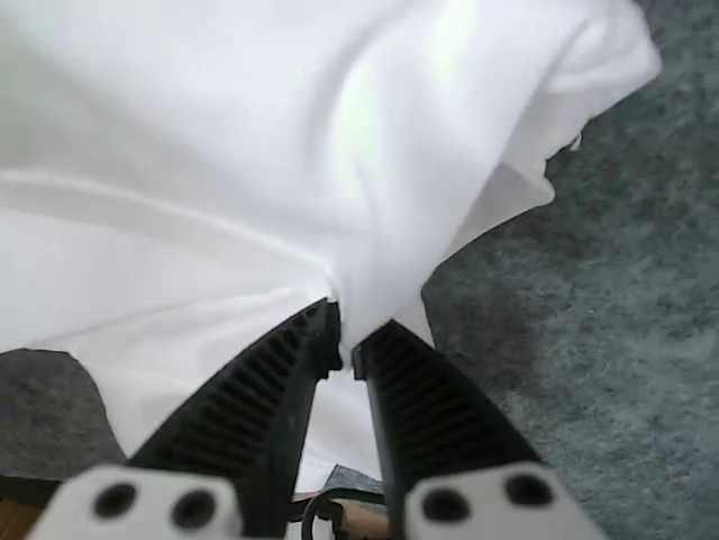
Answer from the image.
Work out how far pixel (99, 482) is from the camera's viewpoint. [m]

0.079

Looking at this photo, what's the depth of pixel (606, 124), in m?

0.114

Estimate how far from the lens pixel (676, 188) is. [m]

0.122

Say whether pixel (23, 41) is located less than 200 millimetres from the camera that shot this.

Yes

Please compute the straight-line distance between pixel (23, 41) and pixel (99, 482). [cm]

9.9

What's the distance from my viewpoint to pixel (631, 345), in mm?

155

